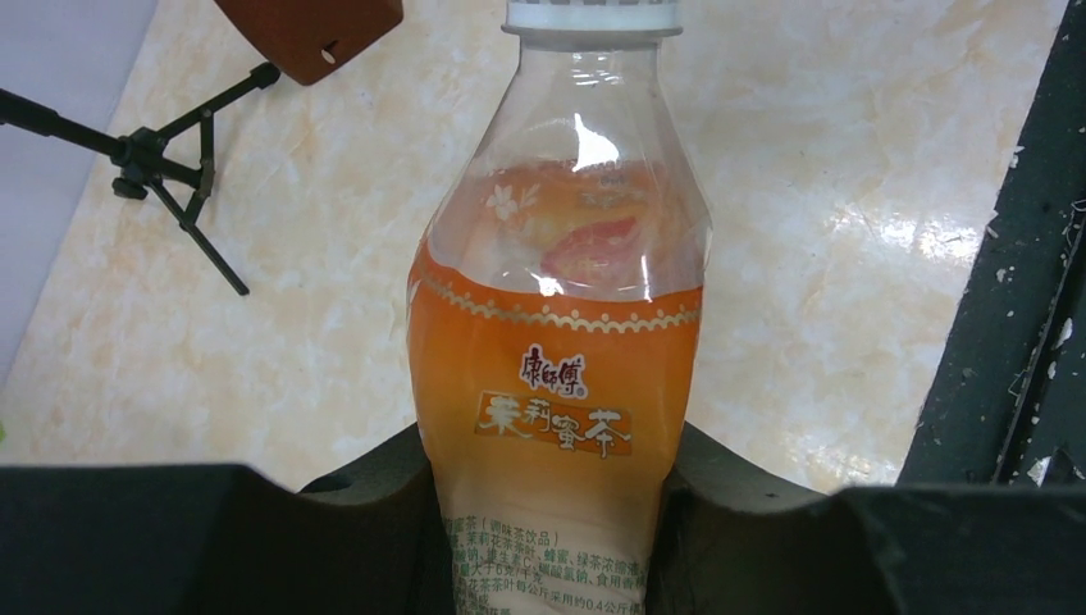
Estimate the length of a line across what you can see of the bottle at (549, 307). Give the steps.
Physical size ≈ 4.7 cm
Edge pixels: (409, 307), (701, 307)
Apparent size = 701 - 409 = 292 px
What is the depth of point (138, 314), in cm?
47.2
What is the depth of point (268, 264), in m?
0.428
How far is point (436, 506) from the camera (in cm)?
8.3
